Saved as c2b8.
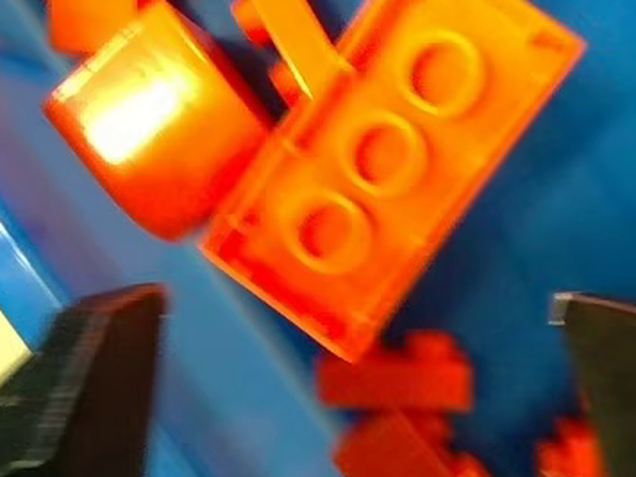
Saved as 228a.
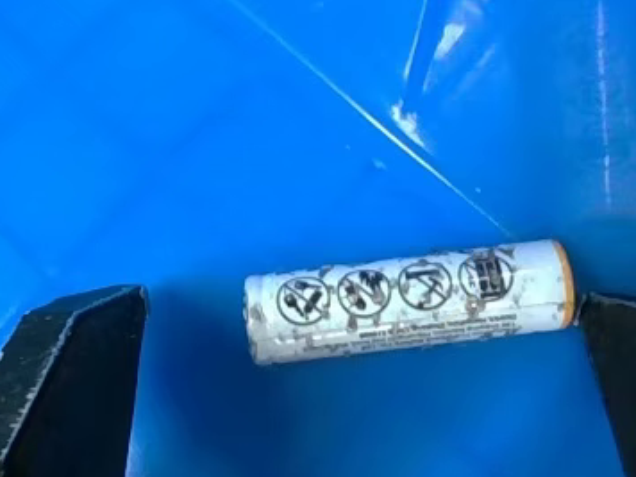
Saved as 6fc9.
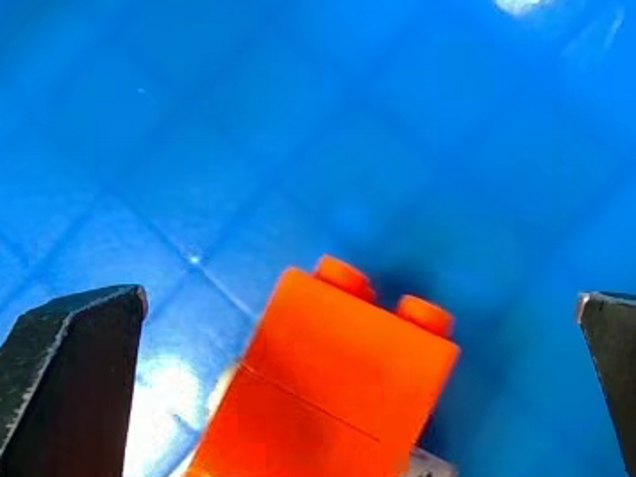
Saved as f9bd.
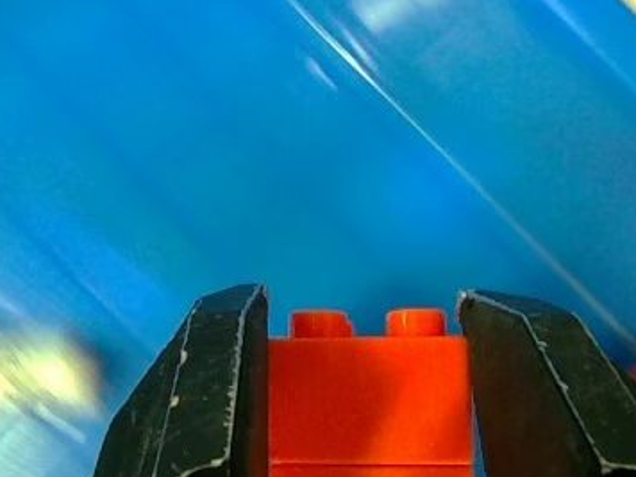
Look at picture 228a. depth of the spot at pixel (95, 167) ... 11.3 cm.
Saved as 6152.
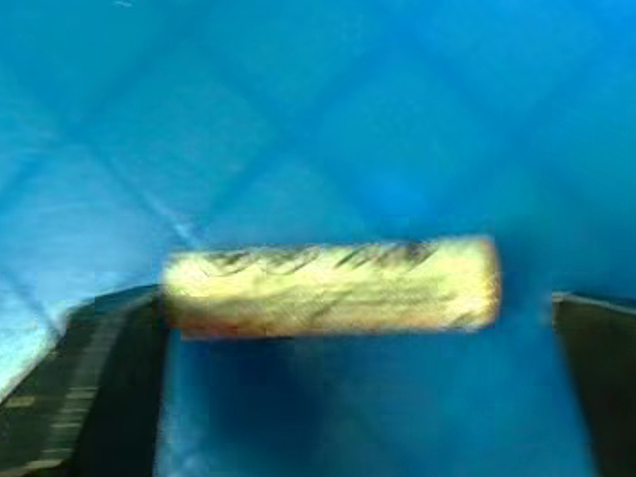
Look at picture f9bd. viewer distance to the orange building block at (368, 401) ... 10.4 cm.
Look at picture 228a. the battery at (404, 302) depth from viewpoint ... 9.7 cm.
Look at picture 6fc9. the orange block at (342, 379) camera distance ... 10.5 cm.
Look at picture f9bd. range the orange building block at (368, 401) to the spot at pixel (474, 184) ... 7.2 cm.
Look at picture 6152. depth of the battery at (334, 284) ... 10.3 cm.
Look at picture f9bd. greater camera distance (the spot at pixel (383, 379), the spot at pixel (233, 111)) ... The spot at pixel (233, 111).
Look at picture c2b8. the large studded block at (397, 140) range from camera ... 11.2 cm.
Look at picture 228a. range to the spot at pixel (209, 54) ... 11.7 cm.
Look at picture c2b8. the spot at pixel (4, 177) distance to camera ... 10.5 cm.
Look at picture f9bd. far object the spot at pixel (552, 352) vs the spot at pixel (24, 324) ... The spot at pixel (24, 324).
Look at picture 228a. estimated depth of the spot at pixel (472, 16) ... 9.6 cm.
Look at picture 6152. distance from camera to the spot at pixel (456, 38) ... 12.0 cm.
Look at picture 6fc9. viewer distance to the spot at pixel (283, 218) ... 14.8 cm.
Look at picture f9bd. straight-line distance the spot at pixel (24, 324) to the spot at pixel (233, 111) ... 6.4 cm.
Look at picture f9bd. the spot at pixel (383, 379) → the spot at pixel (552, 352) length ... 3.5 cm.
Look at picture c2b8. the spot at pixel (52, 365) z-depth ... 7.2 cm.
